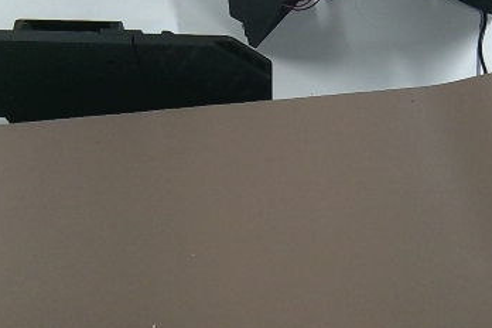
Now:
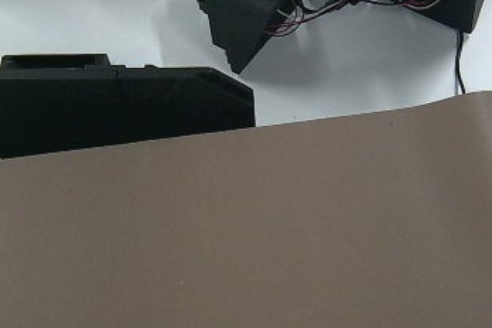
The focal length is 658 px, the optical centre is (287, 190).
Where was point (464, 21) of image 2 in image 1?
[489, 2]
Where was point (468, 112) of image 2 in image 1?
[491, 92]
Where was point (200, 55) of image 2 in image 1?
[217, 26]
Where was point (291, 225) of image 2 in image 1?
[306, 201]
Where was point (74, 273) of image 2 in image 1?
[82, 242]
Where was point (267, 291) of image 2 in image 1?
[279, 268]
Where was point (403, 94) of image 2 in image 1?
[424, 72]
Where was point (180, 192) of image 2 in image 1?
[193, 164]
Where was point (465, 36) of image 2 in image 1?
[489, 17]
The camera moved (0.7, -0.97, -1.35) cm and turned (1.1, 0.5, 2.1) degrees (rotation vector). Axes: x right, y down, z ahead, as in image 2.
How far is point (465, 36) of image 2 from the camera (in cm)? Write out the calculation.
Same point in image 1: (489, 17)
Lens distortion: small
Corrected for the turn = (489, 17) rotated by (-1.1, -0.5, -2.1) degrees = (476, 24)
Disparity in y = 24 - 36 = -12 px
Pixels from centre = 24 - 190 = -166 px
Depth = (focal length * move down - pixels from centre * move ahead) / disparity = (658 * (-0.97) - (-166) * (-1.35)) / (-12) = (-638.26 - 224.1) / (-12) = -862.36 / (-12) = 71.9 cm
